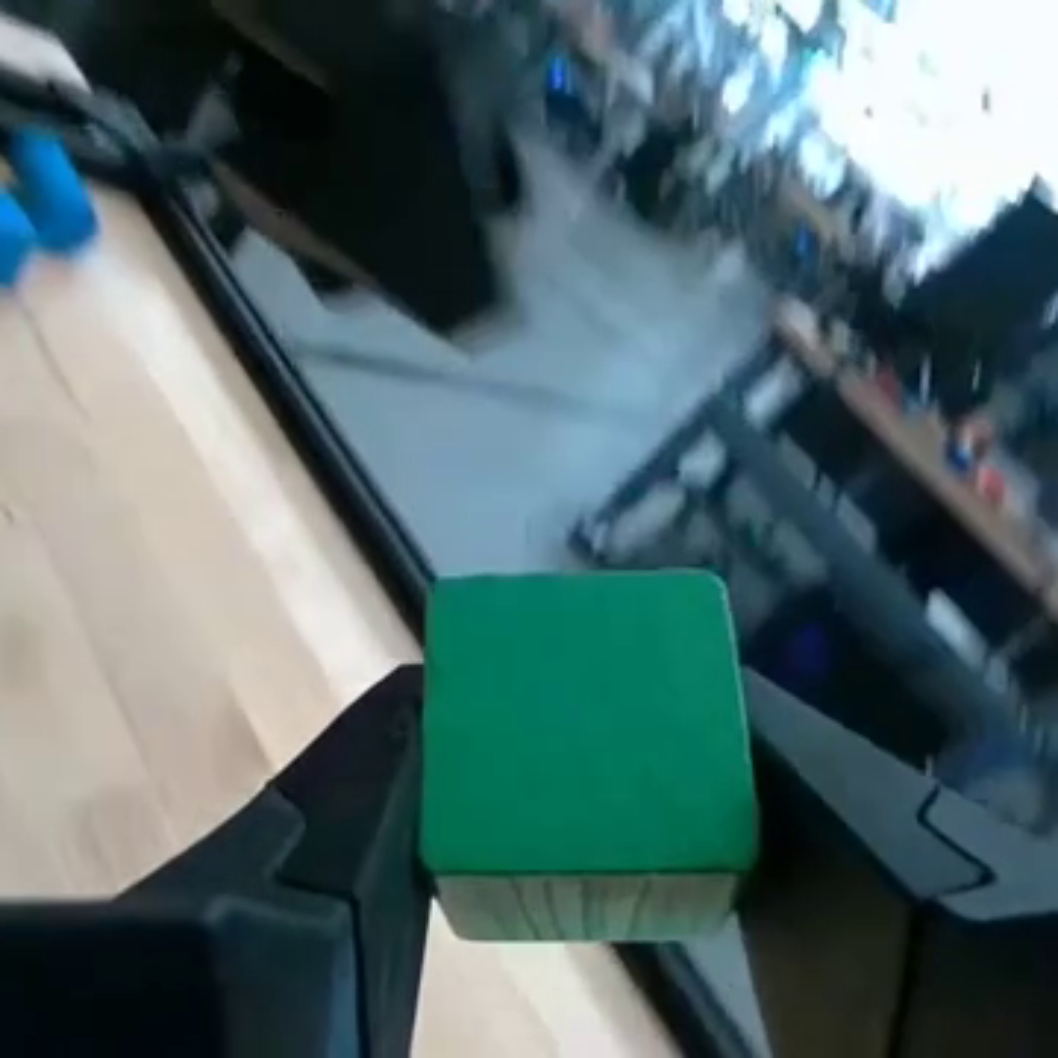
(1) From this photo, how wide is the green cube? Answer in a sentence.
Solution: The green cube is roughly 1.1 inches across.
